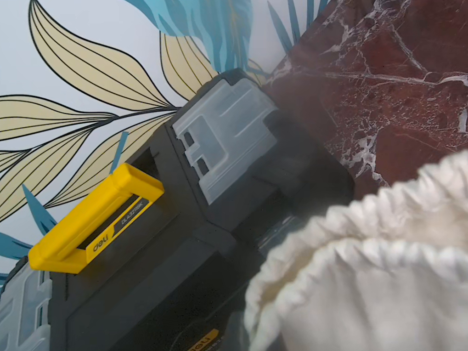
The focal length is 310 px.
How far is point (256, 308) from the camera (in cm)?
9.4
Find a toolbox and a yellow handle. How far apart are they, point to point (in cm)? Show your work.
Toolbox: at (109, 326), depth ≈ 26.8 cm
Yellow handle: at (56, 256), depth ≈ 28.5 cm
Gap in the image plane ≈ 7.7 cm
Depth gap = 28.5 - 26.8 = 1.7 cm
Straight-line distance = sqrt(gap in the image plane^2 + depth gap^2) = sqrt(7.7^2 + 1.7^2) = 7.9 cm
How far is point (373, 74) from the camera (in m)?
0.49
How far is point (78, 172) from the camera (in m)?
0.48
